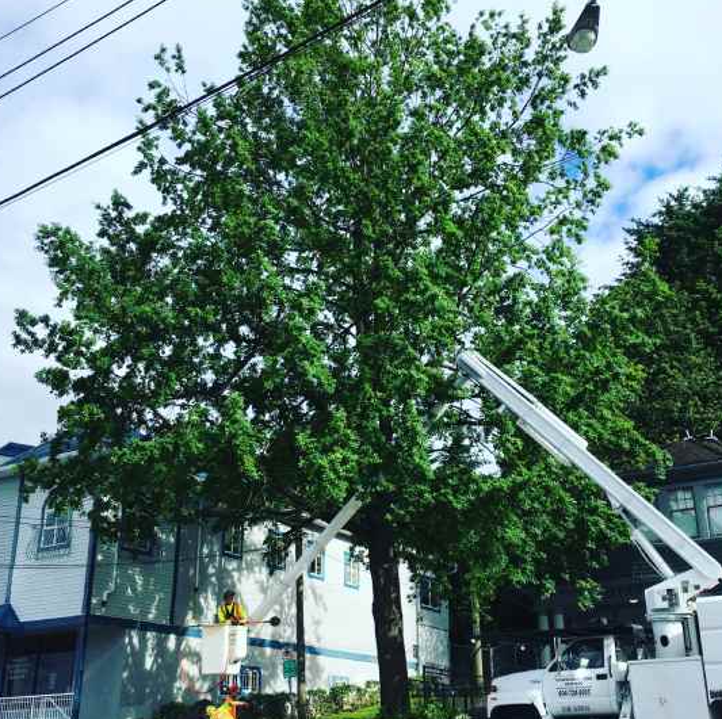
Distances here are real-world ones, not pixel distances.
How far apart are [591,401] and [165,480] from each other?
9.71 metres

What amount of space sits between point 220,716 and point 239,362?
779cm

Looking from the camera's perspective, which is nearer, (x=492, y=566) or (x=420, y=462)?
(x=420, y=462)

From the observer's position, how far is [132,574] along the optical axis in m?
29.3

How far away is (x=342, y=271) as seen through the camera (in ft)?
72.5

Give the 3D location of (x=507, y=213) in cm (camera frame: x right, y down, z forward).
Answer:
(331, -331, 2183)

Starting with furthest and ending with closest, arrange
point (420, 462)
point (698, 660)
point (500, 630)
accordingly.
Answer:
point (500, 630), point (420, 462), point (698, 660)

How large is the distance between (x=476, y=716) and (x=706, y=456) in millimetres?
14164

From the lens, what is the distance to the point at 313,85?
23.8 m

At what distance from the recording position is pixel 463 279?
21654 millimetres

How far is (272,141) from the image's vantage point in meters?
24.2

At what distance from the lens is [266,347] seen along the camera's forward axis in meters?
21.8

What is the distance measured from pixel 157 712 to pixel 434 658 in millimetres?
17722

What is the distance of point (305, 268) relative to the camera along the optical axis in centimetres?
2272

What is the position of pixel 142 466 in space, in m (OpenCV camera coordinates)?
(-4.55, 2.24, 20.16)

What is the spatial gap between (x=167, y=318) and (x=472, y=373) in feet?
21.8

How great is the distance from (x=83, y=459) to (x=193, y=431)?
4.03m

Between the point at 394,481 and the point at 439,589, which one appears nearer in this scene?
the point at 394,481

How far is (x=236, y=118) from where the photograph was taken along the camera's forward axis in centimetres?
2436

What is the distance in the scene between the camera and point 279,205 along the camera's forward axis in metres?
23.0

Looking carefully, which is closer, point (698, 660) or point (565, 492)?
point (698, 660)

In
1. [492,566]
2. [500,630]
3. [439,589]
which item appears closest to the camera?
[492,566]

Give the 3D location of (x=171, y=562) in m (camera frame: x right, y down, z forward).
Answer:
(-6.03, 6.46, 30.59)
